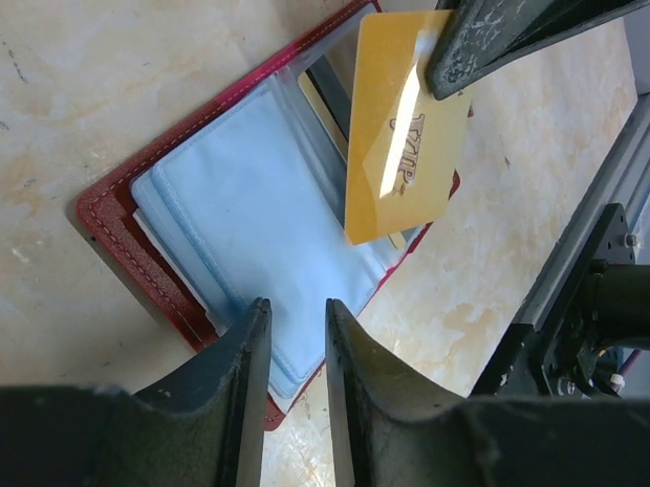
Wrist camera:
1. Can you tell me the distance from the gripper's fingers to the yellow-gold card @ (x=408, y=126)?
7.8 centimetres
